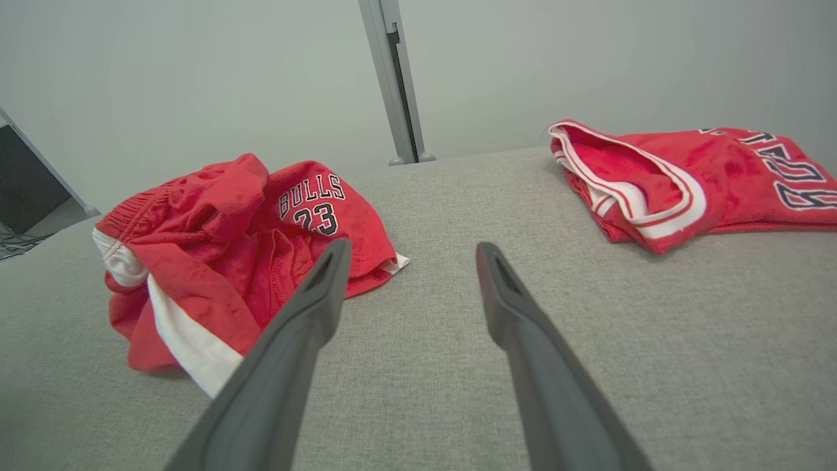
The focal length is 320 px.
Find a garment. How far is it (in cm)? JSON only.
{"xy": [213, 243], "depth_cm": 20.7}
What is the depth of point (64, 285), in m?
0.35
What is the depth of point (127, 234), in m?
0.19
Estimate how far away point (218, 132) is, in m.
0.73
